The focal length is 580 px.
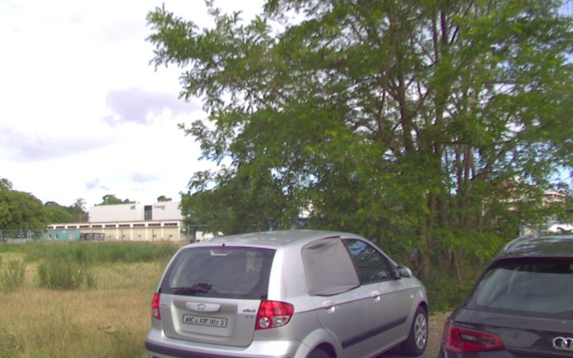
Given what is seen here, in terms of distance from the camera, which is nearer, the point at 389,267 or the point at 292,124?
the point at 389,267

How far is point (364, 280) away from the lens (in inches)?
219

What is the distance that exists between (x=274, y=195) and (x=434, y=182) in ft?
9.85

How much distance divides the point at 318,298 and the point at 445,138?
24.7 feet

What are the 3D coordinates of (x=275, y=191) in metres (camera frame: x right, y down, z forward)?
(-0.23, 0.22, 10.76)

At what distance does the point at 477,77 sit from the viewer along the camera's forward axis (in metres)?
8.94

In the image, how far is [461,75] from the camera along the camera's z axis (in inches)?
319

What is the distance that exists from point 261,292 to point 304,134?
14.6ft

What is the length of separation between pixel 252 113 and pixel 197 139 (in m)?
4.58

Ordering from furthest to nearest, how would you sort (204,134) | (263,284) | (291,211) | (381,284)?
(204,134), (291,211), (381,284), (263,284)

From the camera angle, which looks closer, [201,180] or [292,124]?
[292,124]

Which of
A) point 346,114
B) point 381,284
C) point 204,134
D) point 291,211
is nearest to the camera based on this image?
point 381,284

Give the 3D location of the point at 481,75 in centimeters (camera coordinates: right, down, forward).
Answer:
(272, -142, 888)

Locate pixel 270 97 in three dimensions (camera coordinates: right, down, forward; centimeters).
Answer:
(-30, -133, 1003)

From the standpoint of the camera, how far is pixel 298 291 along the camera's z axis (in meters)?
4.55

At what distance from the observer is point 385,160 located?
346 inches

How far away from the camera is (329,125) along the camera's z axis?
26.1ft

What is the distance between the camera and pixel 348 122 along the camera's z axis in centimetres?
864

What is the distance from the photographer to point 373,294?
5413 mm

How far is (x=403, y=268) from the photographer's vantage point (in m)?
6.18

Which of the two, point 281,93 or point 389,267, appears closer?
point 389,267

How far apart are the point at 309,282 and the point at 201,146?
27.0 ft

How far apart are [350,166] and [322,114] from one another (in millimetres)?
1128
